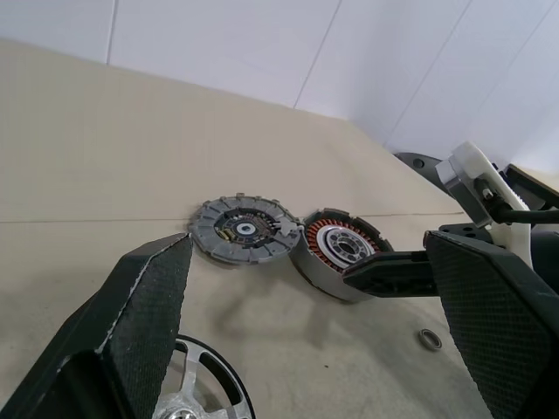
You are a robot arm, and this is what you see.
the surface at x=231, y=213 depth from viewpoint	298 mm
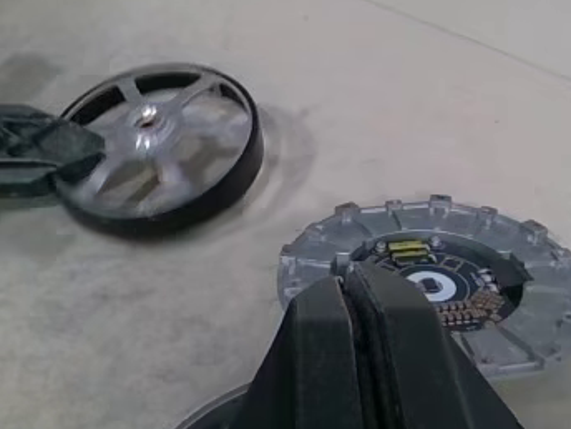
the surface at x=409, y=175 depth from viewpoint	249 mm
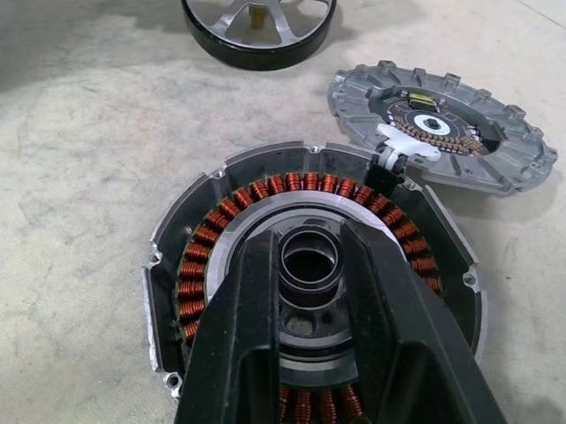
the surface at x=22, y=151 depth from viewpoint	151 mm
